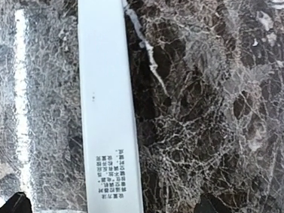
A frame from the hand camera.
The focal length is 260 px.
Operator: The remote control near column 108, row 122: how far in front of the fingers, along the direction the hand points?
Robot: 5 centimeters.
